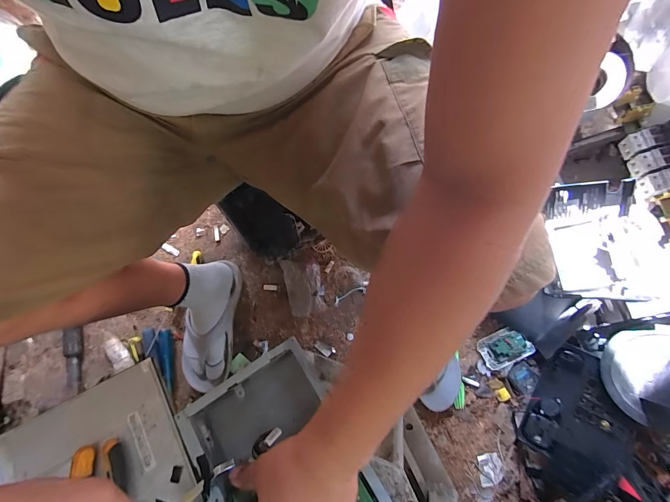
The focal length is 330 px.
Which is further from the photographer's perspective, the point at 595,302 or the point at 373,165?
the point at 595,302

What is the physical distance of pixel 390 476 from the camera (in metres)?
0.341

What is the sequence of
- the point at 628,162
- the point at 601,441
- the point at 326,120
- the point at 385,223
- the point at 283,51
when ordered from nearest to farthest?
the point at 283,51 → the point at 385,223 → the point at 326,120 → the point at 601,441 → the point at 628,162

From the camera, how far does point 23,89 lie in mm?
316

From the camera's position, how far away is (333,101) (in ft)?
1.041

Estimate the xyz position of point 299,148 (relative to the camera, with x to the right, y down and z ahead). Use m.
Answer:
(-0.037, -0.106, 0.340)

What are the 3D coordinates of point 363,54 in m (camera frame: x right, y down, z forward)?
(0.027, -0.186, 0.311)

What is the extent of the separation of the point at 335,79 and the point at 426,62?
85 mm

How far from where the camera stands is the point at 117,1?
0.178 metres

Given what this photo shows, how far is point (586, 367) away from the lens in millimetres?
601

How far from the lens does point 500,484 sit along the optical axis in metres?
0.635

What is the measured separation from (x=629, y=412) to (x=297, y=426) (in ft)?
1.859

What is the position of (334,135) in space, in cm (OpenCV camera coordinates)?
(-0.1, -11.4, 32.4)

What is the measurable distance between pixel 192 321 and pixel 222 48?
1.896ft

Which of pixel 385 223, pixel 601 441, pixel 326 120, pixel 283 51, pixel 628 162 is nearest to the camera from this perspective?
pixel 283 51

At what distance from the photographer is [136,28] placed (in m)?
0.195

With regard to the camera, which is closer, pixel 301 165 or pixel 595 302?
pixel 301 165

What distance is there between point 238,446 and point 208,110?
346mm

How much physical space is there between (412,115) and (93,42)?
0.250 meters

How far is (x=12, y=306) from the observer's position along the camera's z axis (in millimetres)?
299

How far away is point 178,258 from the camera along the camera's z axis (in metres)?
0.788

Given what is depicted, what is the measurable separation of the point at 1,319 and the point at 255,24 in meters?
0.339

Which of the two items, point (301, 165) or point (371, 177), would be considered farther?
point (301, 165)
